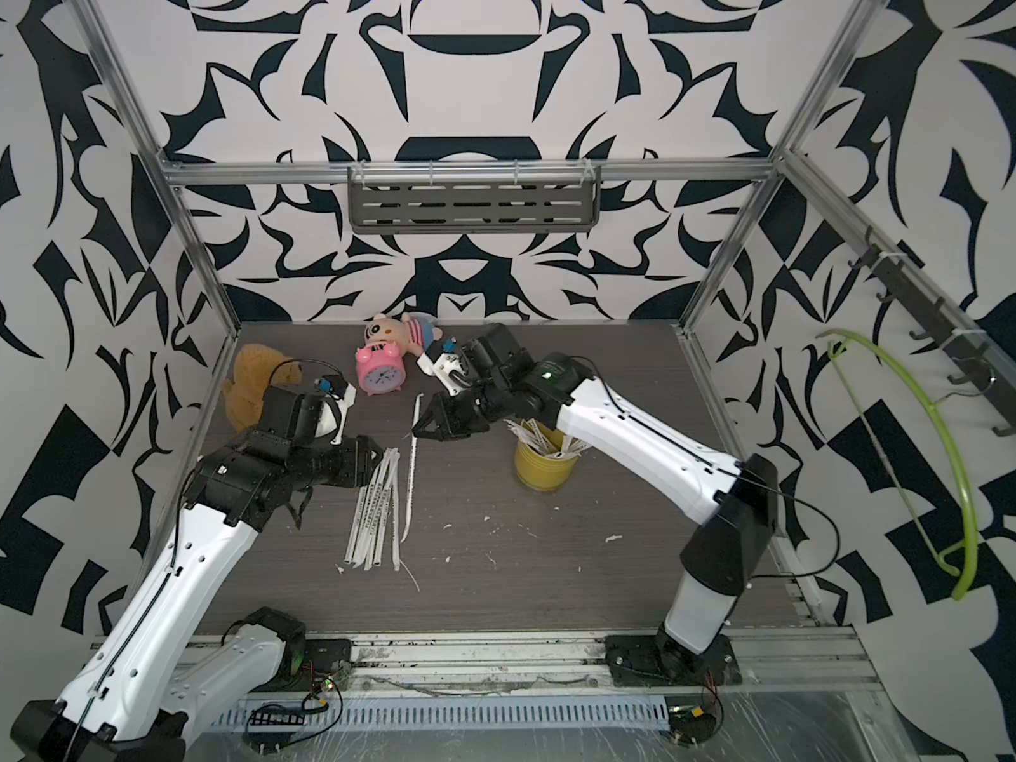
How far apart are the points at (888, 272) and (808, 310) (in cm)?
19.5
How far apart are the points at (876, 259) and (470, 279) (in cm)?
73.7
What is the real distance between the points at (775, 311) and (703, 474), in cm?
68.2
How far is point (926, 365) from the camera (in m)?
0.673
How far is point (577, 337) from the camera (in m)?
1.233
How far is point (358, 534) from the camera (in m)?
0.887
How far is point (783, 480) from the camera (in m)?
0.948
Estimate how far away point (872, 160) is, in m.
0.749
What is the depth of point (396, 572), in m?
0.851
